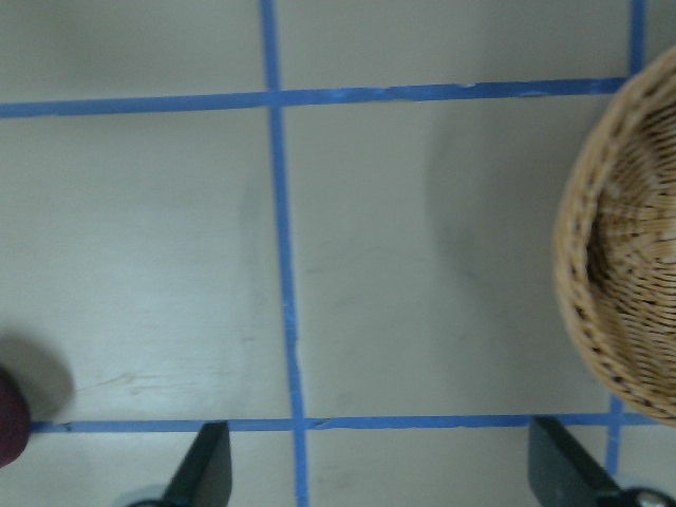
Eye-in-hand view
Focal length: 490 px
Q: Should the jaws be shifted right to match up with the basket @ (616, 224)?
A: Yep
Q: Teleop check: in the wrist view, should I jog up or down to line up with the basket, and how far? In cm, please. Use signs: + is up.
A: +5.9
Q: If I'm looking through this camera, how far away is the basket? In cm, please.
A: 32.1
